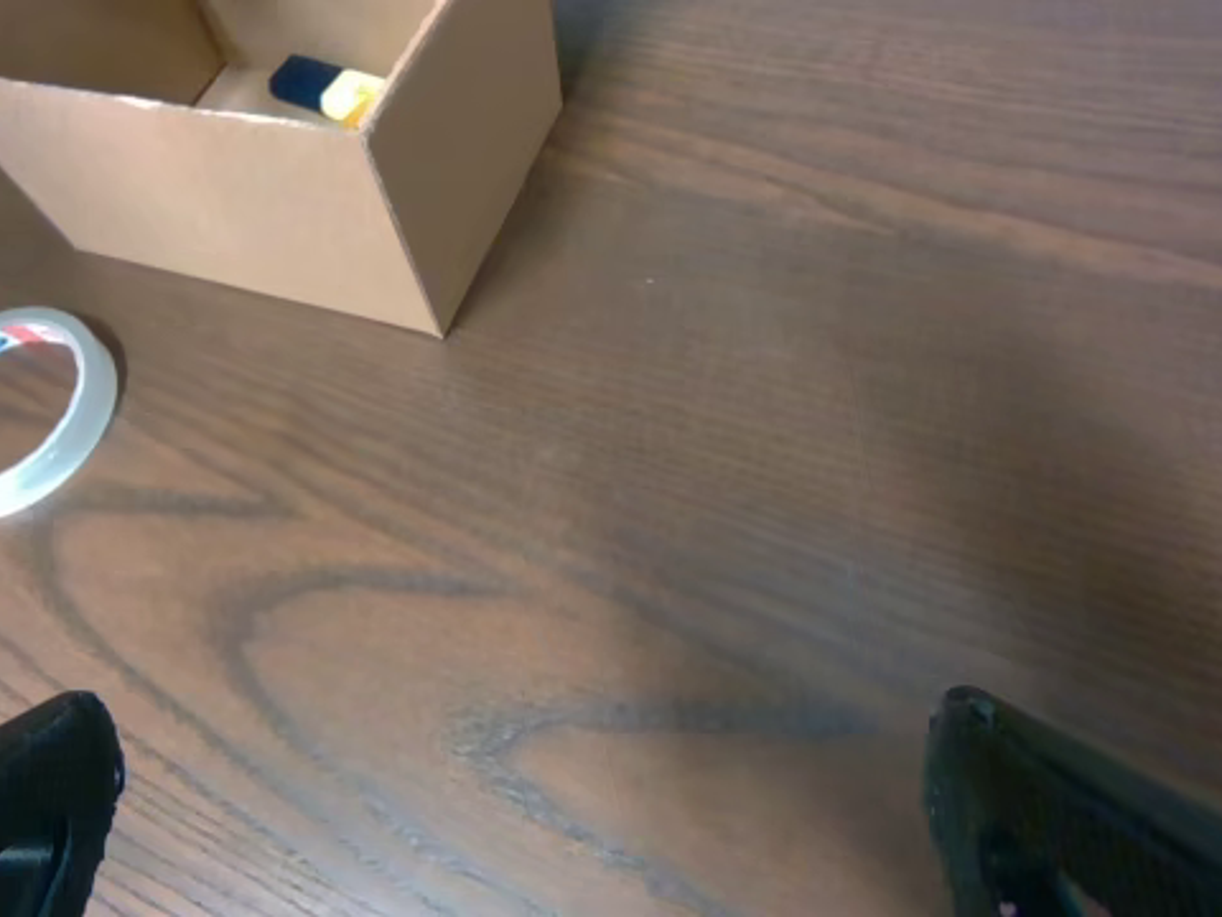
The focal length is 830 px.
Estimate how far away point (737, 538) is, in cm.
26.5
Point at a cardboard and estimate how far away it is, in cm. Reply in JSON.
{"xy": [197, 179], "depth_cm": 28.4}
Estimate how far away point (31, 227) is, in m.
0.390
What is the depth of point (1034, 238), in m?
0.299
